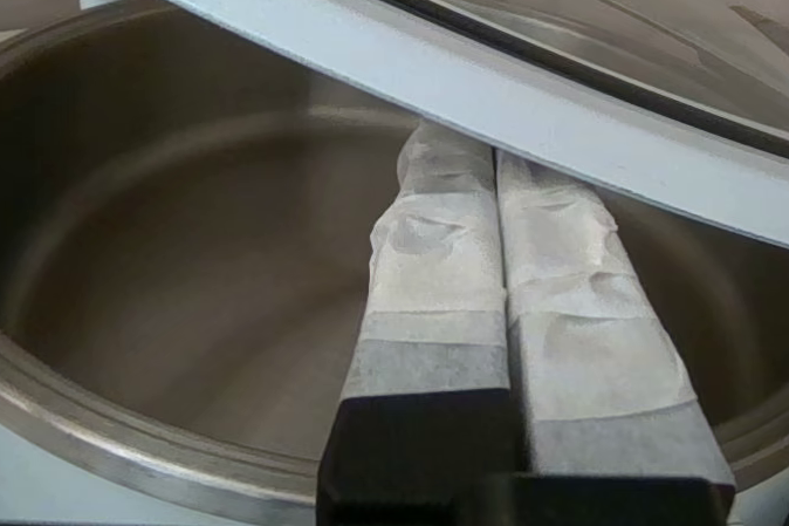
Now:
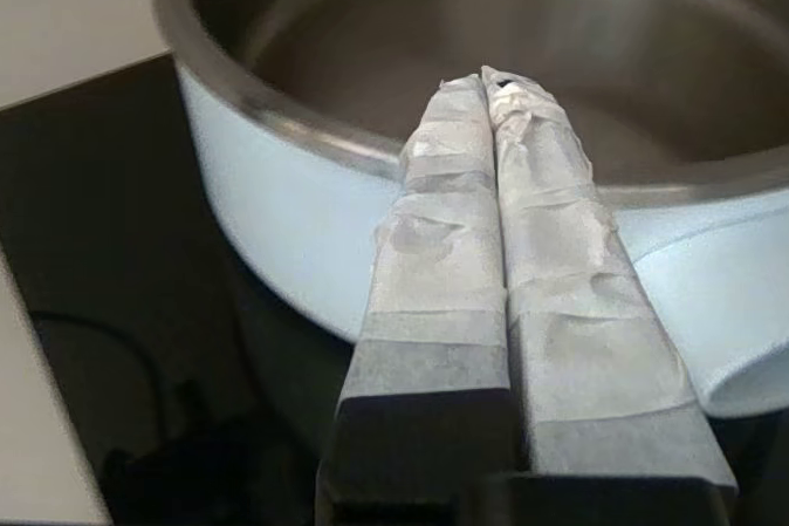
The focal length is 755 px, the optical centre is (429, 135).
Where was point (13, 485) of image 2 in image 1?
out of view
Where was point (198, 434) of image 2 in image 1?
out of view
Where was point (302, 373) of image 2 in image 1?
out of view
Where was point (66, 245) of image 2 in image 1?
out of view
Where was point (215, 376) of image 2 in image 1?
out of view
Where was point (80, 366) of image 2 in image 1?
out of view
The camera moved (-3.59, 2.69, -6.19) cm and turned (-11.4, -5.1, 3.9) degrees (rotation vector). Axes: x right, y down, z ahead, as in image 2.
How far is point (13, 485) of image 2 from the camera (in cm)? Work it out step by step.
In image 1: out of view, so can't triangulate
Depth ≈ 26.5 cm
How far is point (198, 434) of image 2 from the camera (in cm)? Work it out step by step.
In image 1: out of view, so can't triangulate
Depth ≈ 27.8 cm
